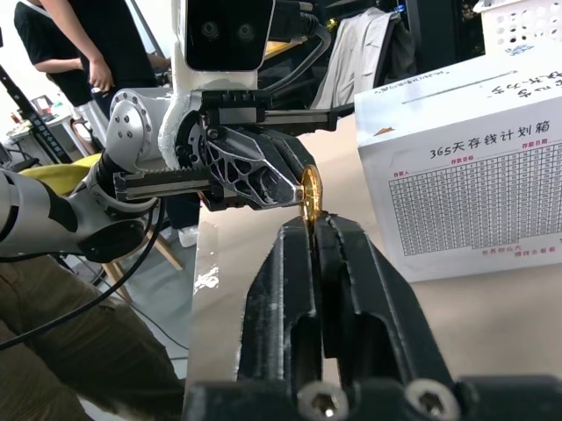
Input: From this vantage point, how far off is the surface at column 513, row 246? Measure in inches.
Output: I'd estimate 10.6 inches.
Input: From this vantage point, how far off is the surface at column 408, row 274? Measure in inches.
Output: I'd estimate 11.9 inches.
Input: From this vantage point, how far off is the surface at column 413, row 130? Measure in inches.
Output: I'd estimate 9.3 inches.
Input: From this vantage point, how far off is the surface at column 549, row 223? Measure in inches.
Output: I'd estimate 9.9 inches.
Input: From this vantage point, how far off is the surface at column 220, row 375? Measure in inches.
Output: I'd estimate 12.3 inches.
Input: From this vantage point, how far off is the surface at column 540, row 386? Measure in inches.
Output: I'd estimate 2.0 inches.
